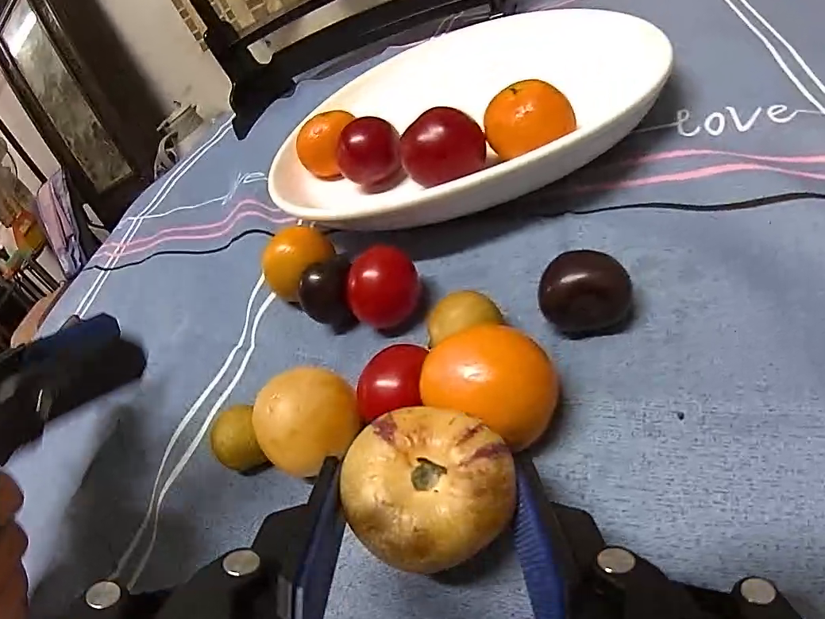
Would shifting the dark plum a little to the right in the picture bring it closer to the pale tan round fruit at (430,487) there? no
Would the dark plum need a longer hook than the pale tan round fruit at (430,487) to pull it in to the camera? yes
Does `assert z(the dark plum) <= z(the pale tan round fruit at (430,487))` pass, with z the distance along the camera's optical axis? no
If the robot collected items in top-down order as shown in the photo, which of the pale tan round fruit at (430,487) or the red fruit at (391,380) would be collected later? the pale tan round fruit
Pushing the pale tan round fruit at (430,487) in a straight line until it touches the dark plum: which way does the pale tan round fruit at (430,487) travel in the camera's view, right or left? right
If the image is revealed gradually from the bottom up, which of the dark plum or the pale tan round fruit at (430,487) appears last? the dark plum
